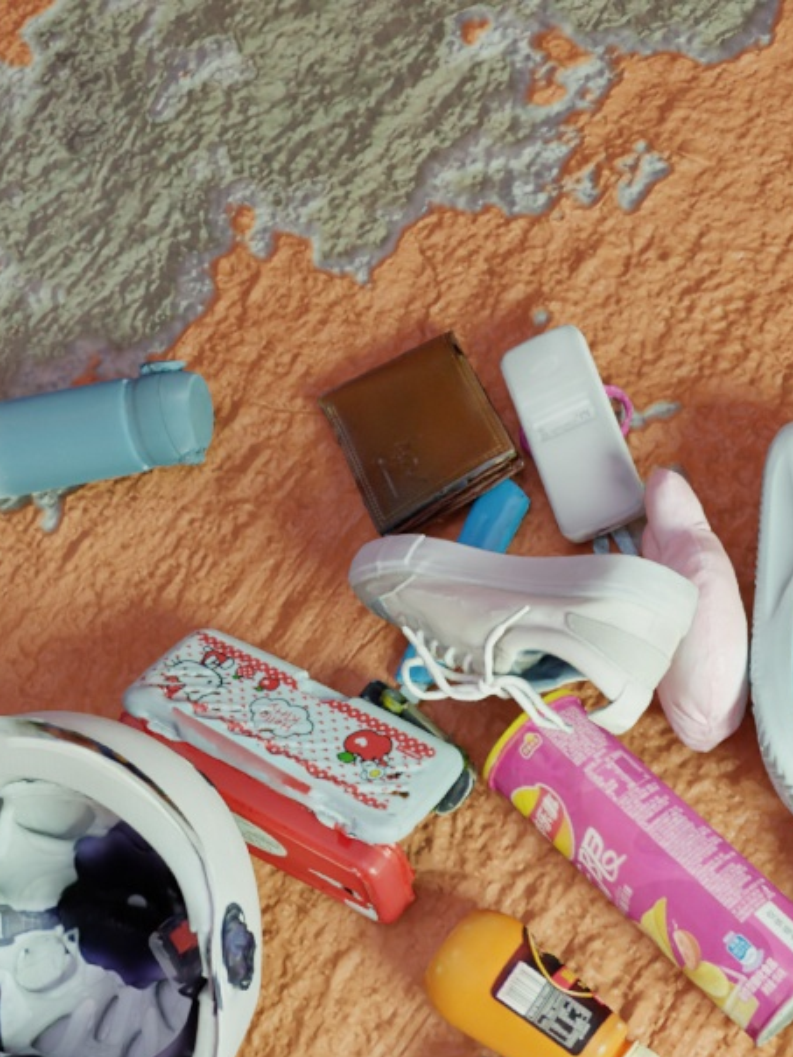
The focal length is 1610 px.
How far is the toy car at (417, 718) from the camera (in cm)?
93.9
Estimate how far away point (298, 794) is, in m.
0.884
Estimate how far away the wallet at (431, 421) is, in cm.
100.4
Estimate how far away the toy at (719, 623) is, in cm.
89.2
